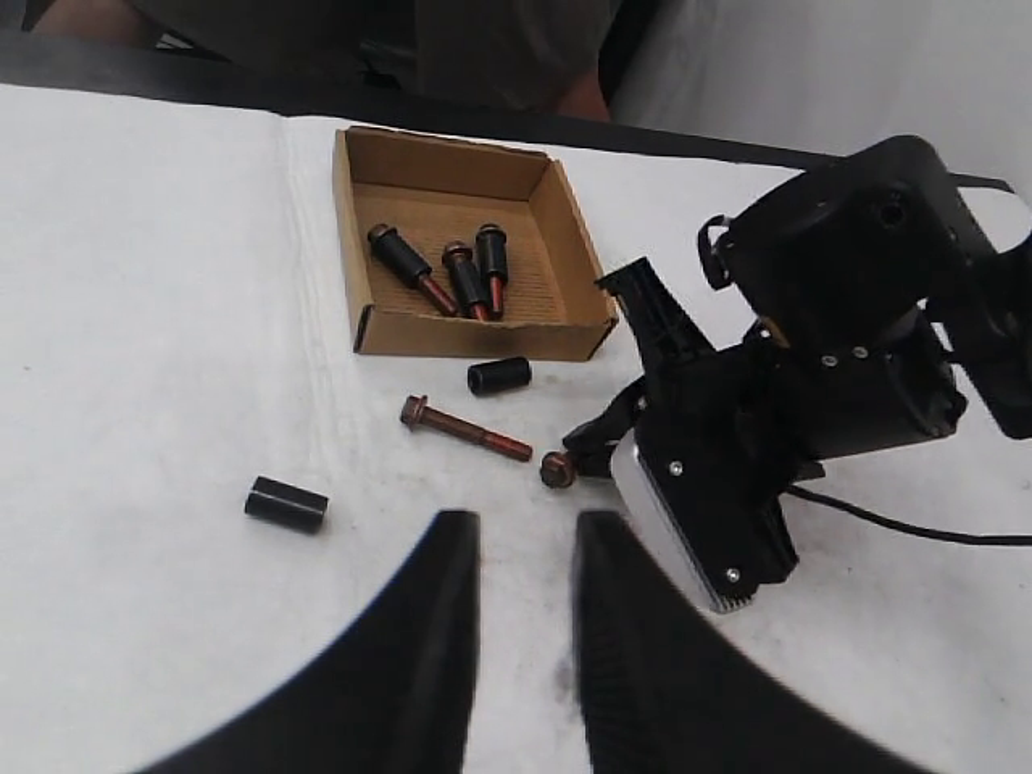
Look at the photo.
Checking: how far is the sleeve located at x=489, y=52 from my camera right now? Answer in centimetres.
101.4 cm
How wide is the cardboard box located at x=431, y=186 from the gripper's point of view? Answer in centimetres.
15.6 cm
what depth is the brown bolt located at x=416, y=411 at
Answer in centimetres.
41.0 cm
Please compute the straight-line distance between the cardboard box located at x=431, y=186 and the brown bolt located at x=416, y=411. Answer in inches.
7.8 in
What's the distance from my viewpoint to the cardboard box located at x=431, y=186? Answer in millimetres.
545 mm
